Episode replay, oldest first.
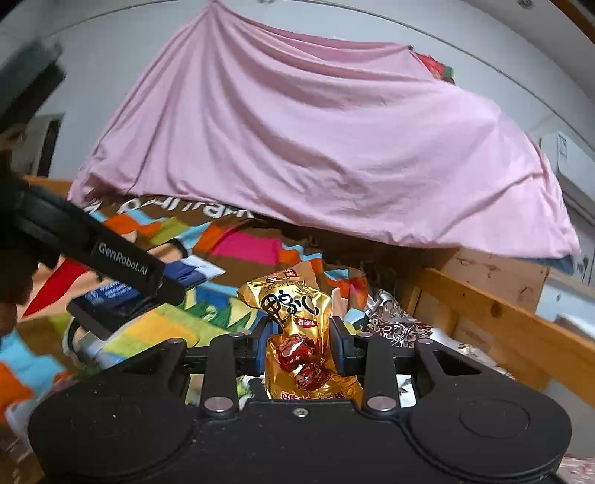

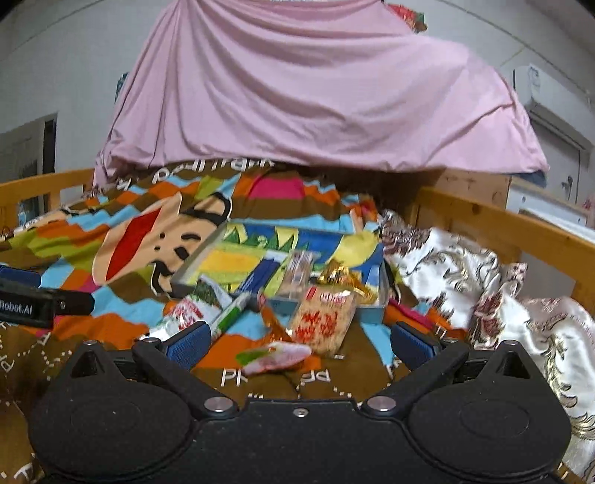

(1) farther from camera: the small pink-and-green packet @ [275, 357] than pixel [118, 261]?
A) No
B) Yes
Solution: A
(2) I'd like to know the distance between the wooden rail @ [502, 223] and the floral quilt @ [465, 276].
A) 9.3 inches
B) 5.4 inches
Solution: B
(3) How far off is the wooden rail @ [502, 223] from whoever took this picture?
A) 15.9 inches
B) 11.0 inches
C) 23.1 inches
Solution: A
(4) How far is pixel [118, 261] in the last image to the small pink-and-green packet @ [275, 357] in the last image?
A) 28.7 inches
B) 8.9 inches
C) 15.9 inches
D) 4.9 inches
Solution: C
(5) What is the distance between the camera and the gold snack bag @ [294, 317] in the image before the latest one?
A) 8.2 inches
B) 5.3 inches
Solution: B
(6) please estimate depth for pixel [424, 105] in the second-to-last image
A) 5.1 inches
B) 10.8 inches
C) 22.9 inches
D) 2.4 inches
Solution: C
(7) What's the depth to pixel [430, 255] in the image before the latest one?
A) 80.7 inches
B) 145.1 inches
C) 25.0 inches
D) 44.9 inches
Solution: C
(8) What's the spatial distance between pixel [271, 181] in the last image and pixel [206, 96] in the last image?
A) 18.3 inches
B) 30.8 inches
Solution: A
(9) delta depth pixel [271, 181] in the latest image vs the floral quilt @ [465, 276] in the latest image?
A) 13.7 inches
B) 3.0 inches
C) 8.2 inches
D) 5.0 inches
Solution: A
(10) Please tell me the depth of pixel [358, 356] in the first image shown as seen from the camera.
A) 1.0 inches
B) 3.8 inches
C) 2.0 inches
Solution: B
